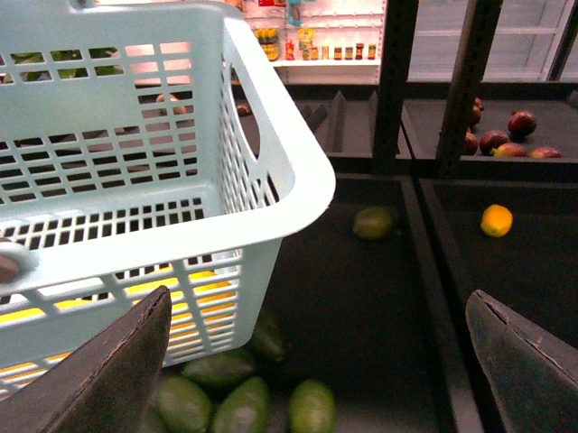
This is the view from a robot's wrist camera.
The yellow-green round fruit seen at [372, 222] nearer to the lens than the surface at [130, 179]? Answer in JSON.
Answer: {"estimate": false}
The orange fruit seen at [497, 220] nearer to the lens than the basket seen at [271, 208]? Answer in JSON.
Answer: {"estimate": false}
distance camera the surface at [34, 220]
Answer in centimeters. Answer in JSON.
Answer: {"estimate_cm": 37.7}
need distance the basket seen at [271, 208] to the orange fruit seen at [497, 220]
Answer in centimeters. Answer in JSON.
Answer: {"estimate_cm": 74.6}
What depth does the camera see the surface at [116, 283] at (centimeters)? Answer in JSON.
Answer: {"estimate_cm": 16.5}
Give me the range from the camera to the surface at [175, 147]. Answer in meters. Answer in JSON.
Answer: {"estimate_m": 0.377}
